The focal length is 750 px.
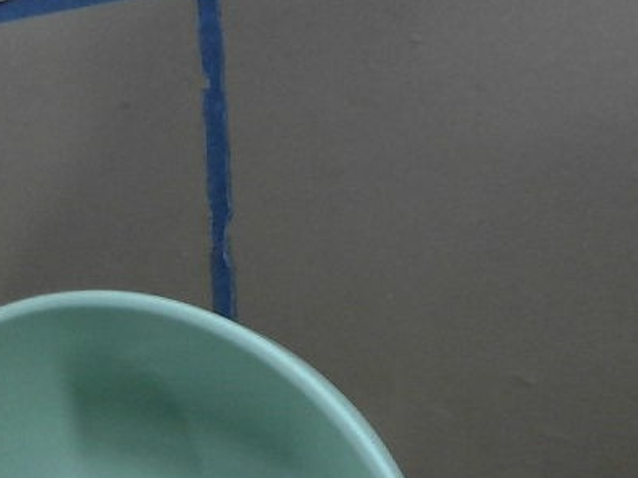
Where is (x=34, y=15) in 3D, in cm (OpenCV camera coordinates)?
(-11.9, -9.4, 31.9)

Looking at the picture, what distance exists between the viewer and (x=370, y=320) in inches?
10.55

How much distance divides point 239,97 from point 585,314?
0.15 metres

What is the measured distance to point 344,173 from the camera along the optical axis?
10.79 inches

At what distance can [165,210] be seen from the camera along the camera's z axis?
11.62 inches

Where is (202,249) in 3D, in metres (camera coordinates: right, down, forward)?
(-0.044, 0.004, 0.289)

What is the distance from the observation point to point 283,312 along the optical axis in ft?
0.91

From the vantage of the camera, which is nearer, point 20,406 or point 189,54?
point 20,406

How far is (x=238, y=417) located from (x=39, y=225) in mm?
152

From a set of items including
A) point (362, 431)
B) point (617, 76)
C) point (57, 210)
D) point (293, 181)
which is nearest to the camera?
point (362, 431)

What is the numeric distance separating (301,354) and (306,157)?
0.07 metres

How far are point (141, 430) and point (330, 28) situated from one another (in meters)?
0.16

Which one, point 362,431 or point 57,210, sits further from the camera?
point 57,210

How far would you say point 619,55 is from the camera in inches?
9.71

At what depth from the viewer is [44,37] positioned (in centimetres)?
31.7

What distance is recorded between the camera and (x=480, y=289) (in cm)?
25.7

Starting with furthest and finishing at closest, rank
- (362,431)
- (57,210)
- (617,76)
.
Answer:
(57,210)
(617,76)
(362,431)

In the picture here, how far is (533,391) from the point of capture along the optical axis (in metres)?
0.25

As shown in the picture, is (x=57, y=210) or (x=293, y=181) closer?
(x=293, y=181)

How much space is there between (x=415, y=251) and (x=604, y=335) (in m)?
0.07

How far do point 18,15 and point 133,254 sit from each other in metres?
0.12

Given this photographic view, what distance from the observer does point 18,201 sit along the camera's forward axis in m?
0.32

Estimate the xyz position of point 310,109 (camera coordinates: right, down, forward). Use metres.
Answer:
(-0.003, -0.049, 0.280)
